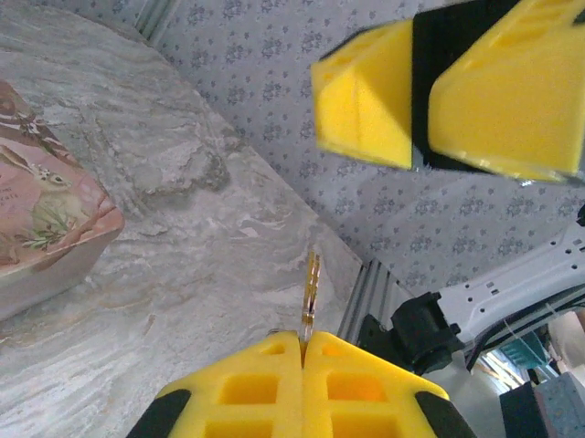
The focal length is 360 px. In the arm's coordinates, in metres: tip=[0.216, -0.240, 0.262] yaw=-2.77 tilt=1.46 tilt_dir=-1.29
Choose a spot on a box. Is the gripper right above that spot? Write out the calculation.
Box: pixel (59, 219)
Where the gripper would land: below the picture
Offset right in the picture ≈ -0.099 m
Offset up in the picture ≈ 0.154 m
Picture right, in the arm's axes = (cos(yaw), sin(yaw)) = (cos(-2.77), sin(-2.77)) = (-0.932, -0.363)
Picture up, in the arm's axes = (-sin(yaw), cos(yaw)) = (0.363, -0.932)
Move = offset right * picture right + offset up * picture up = -0.099 * (-0.932, -0.363) + 0.154 * (0.363, -0.932) = (0.148, -0.108) m
Goal = tip + move = (0.216, -0.240) + (0.148, -0.108) = (0.364, -0.348) m
Distance to move = sqrt(0.148^2 + (-0.108)^2) = 0.183 m
Lined up (within 0.02 m)? 0.183 >= 0.02, so no
